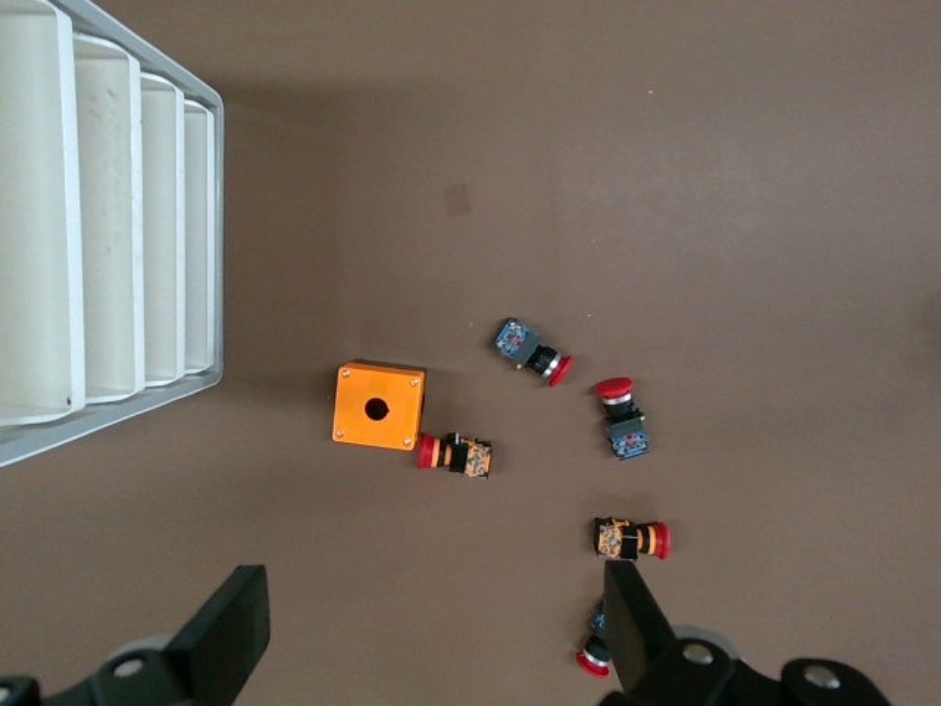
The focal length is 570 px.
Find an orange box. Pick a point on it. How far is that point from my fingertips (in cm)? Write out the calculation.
Where the fingertips would meet: at (439, 574), depth ≈ 16.4 cm
Orange box: at (380, 397), depth ≈ 53.3 cm
Ahead = object depth - fingertip depth = 53.3 - 16.4 = 36.9 cm
Right of the fingertips ≈ -7.8 cm
Down from the fingertips ≈ -2.6 cm
Total distance = √(ahead² + right² + down²) = √(36.9² + (-7.8)² + (-2.6)²) = 37.8 cm
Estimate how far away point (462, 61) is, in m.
0.549
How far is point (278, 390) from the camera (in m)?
0.594
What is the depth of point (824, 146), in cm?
55.6
